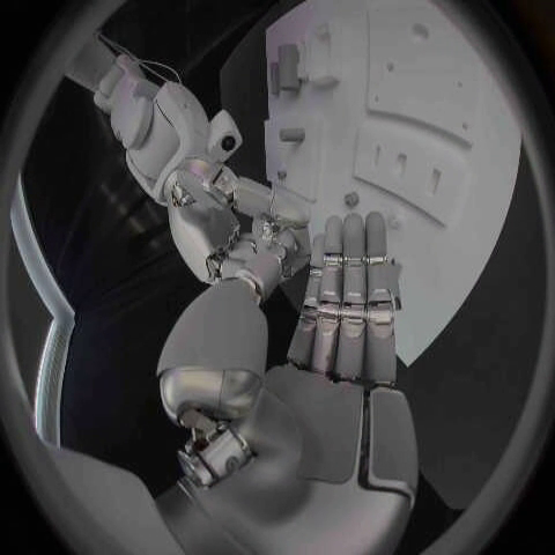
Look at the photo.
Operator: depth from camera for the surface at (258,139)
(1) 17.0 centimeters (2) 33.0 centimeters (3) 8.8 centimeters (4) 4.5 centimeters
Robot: 2
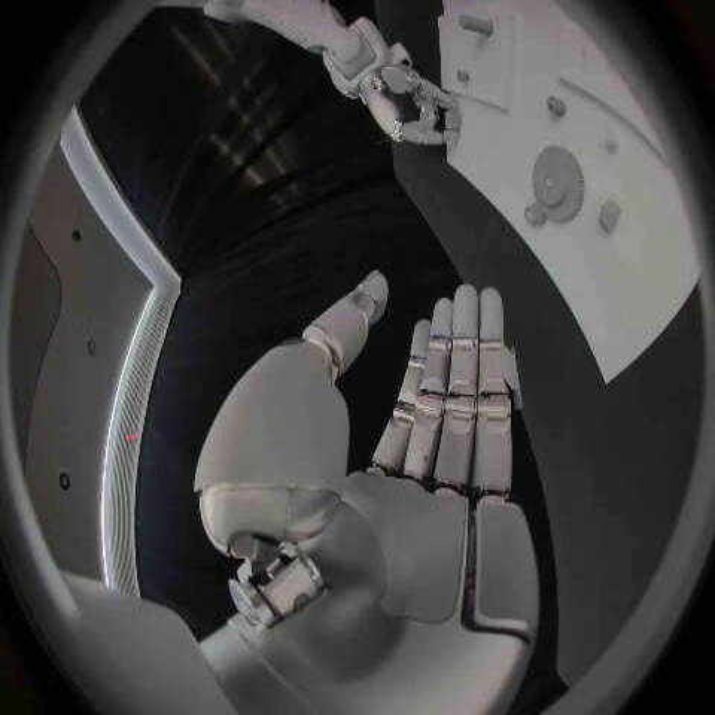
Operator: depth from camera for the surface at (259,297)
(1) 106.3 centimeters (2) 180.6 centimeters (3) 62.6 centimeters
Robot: 1
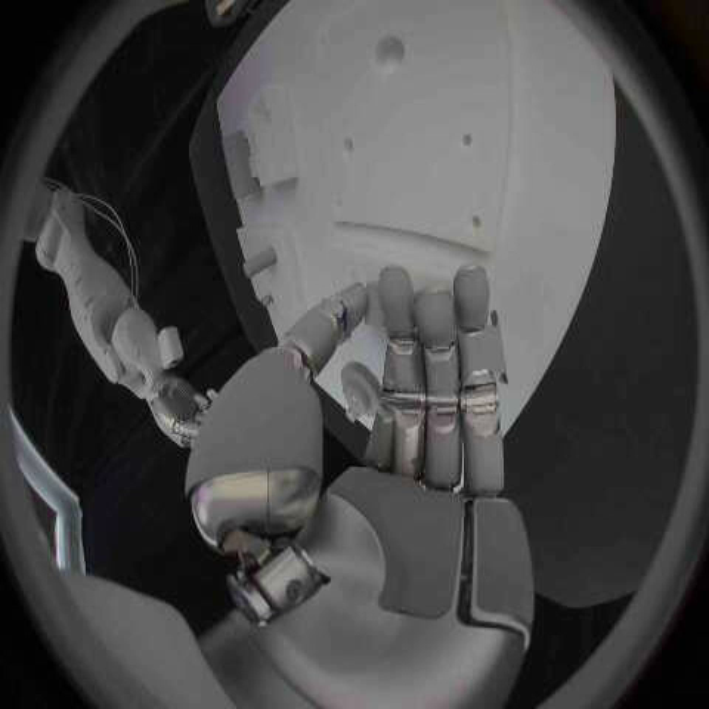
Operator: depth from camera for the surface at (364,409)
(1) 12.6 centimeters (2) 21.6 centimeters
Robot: 2
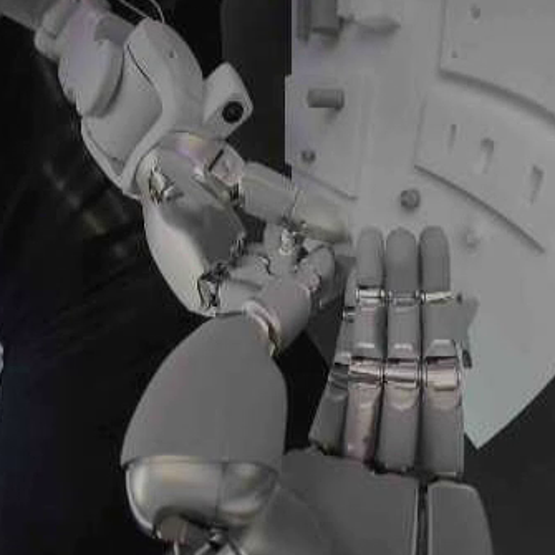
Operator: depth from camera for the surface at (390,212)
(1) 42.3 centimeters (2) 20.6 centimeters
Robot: 2
